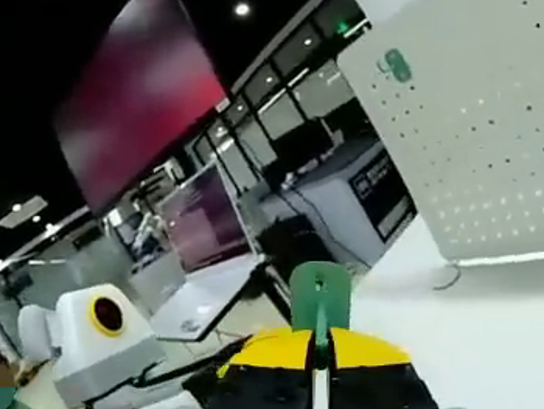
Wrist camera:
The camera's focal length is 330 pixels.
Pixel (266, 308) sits 279 cm from the camera.
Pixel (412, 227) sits 70 cm from the camera.
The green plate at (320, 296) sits 13 cm from the camera.
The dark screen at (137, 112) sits 66 cm from the camera.
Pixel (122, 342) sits 17 cm from the camera.
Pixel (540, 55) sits 22 cm from the camera.
